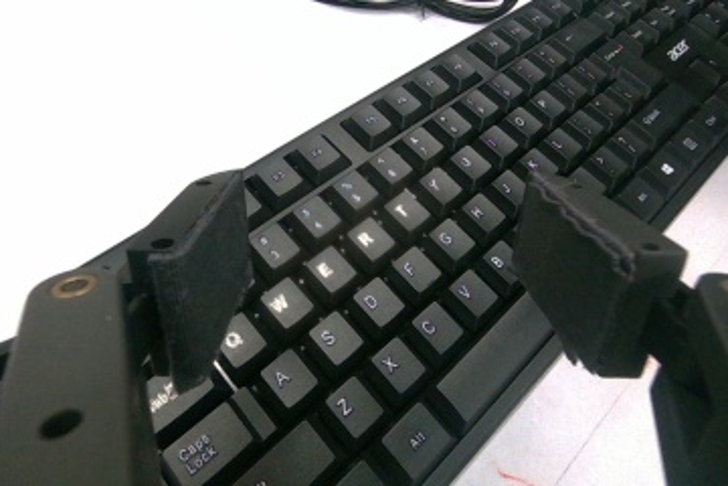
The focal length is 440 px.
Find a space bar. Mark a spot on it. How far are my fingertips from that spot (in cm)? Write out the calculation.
Where the fingertips would meet: pixel (373, 223), depth ≈ 10.8 cm
Space bar: pixel (480, 377), depth ≈ 14.1 cm
Ahead = object depth − fingertip depth = 14.1 − 10.8 = 3.3 cm
Right of the fingertips ≈ 3.6 cm
Down from the fingertips ≈ 4.8 cm
Straight-line distance = √(ahead² + right² + down²) = √(3.3² + 3.6² + 4.8²) = 6.8 cm
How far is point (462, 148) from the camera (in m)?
0.182
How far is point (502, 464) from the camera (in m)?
0.145
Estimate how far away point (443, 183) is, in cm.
17.2
